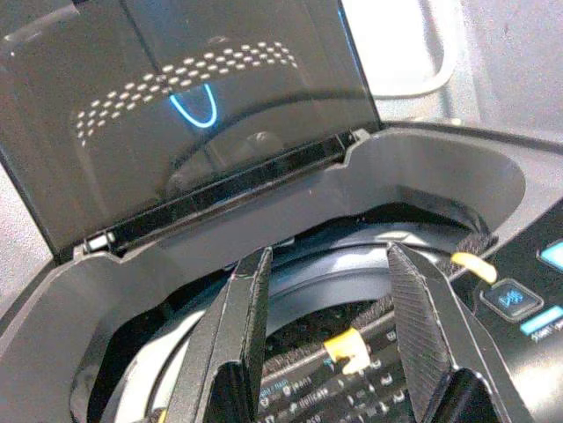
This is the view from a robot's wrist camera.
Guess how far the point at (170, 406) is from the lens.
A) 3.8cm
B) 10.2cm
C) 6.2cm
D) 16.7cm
C) 6.2cm
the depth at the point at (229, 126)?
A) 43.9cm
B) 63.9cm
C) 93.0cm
A) 43.9cm
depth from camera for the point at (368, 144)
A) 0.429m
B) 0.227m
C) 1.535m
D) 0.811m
A) 0.429m
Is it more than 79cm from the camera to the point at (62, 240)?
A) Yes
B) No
B) No
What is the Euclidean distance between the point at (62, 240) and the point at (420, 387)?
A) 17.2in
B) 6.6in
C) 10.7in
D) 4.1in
A) 17.2in
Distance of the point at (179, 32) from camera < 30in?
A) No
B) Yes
B) Yes
